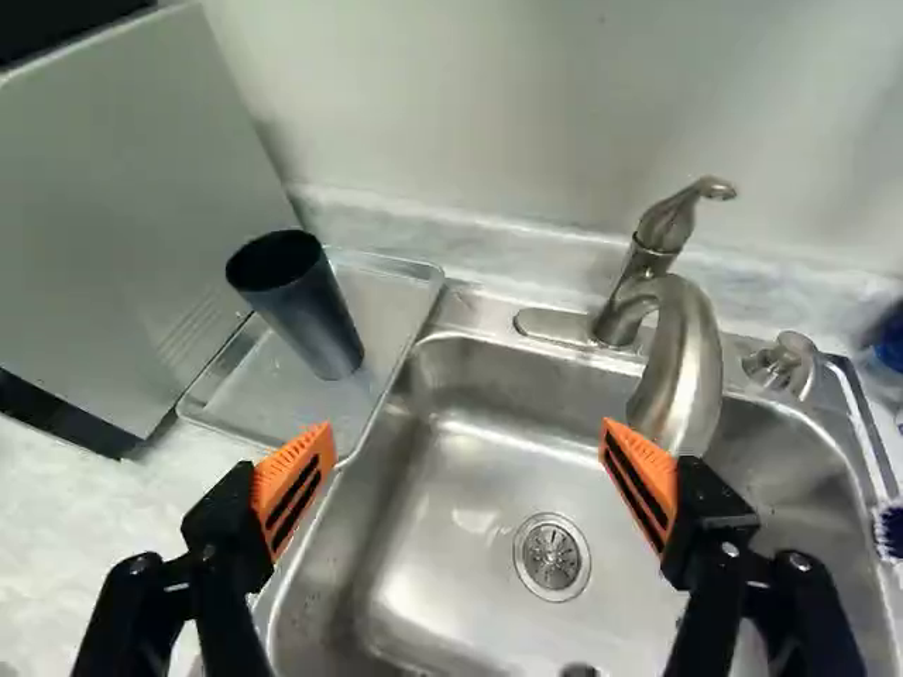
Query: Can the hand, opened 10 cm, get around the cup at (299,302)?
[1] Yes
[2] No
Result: 1
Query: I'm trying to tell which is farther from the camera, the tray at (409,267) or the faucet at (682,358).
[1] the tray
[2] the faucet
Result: 1
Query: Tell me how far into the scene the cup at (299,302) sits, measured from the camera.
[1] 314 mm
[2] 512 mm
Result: 1
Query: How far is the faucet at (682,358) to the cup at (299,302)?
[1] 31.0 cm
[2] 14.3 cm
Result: 1
